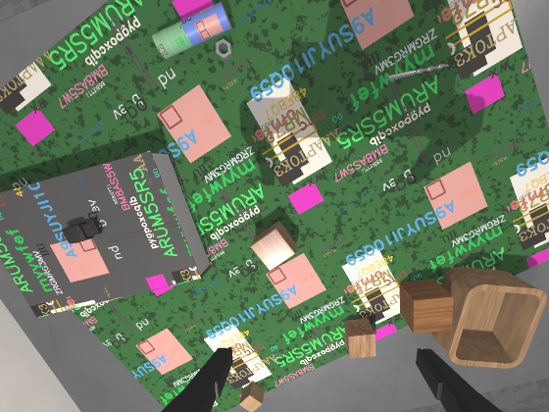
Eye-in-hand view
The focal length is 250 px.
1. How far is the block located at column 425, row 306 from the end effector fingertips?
roughly 164 millimetres
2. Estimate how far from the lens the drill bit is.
roughly 231 millimetres
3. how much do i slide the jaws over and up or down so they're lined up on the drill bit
89 millimetres right, 185 millimetres up
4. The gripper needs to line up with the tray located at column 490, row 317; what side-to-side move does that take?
211 millimetres right
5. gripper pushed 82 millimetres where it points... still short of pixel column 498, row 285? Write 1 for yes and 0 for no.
1
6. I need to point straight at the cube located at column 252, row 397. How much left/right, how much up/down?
75 millimetres left, 175 millimetres down
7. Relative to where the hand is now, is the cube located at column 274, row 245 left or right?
left
